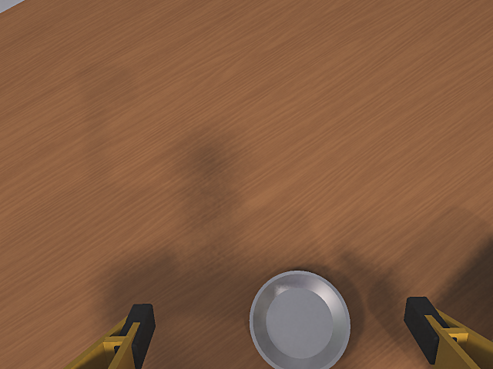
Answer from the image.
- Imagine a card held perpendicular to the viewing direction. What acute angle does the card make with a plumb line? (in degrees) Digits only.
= 60
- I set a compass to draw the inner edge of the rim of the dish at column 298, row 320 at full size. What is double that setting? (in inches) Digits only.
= 1.8
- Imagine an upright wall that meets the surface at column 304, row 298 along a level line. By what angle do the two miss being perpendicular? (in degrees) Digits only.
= 0
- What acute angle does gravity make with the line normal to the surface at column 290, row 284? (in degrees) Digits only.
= 41
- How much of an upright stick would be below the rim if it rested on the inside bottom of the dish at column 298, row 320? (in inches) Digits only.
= 0.2
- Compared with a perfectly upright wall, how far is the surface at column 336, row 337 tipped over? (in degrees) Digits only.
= 48
